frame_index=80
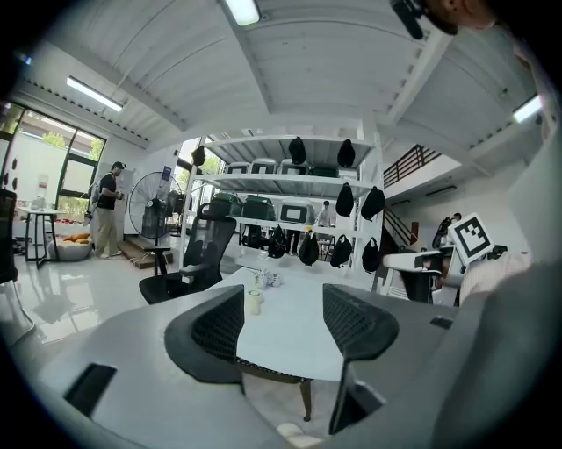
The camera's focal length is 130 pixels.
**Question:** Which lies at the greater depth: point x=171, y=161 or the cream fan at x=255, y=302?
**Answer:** point x=171, y=161

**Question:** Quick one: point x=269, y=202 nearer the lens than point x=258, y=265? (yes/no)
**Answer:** no

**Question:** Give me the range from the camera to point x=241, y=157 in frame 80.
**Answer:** 1.64 metres

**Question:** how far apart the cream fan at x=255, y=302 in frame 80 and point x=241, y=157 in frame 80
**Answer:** 1.74 metres

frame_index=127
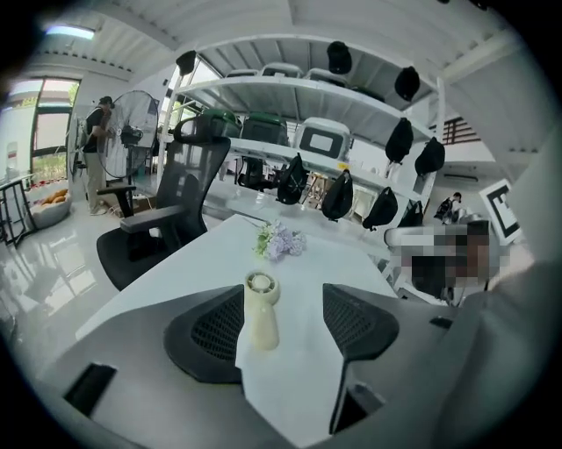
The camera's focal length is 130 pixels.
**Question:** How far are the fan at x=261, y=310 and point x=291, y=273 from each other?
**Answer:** 0.16 metres

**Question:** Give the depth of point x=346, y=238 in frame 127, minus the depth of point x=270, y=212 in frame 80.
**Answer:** -0.53 metres

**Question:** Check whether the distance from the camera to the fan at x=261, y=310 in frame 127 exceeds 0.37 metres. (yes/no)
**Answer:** no

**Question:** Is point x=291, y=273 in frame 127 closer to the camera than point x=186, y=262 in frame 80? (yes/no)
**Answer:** yes

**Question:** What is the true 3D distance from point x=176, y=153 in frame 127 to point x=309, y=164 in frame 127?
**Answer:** 0.82 metres

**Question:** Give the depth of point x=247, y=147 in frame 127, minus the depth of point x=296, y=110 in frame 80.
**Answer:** -0.98 metres

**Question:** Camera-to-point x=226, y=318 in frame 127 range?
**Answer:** 0.07 metres

